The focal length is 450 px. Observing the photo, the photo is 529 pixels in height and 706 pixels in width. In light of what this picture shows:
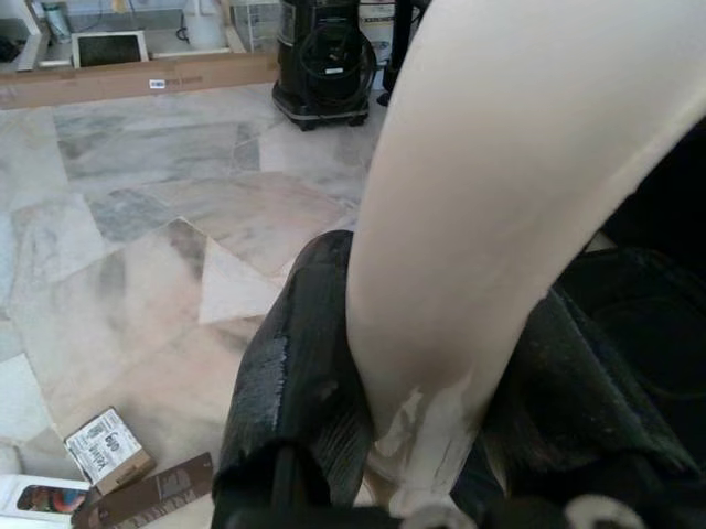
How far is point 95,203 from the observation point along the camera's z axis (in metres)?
1.17

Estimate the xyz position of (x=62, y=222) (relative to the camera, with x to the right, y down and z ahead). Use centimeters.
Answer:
(-73.3, -8.9, 111.4)

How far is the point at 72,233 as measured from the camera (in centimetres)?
108.9

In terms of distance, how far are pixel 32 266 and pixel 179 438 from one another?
0.57m

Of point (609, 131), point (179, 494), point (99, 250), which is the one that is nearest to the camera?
point (609, 131)

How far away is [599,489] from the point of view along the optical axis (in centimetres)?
7.8

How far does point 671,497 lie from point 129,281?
1075 millimetres

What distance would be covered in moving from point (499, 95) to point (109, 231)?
3.950 feet

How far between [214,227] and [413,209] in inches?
43.46

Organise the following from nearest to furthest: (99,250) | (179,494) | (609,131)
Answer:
(609,131), (179,494), (99,250)

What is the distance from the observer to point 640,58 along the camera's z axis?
6.4 cm

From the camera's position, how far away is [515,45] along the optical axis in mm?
69

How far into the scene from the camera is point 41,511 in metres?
0.64

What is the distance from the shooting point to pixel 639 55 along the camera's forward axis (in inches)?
2.51

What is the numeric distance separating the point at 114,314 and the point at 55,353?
12.3cm

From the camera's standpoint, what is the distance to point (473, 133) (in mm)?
77

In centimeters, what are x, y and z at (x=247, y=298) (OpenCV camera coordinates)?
(-23.5, 8.9, 97.9)

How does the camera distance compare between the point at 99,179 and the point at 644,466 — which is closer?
the point at 644,466

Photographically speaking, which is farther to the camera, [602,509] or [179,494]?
[179,494]

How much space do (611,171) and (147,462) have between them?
0.81m

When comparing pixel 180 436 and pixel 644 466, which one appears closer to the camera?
pixel 644 466

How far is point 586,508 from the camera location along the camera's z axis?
2.94 inches

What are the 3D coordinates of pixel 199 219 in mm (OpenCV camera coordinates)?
(-399, -97, 1144)
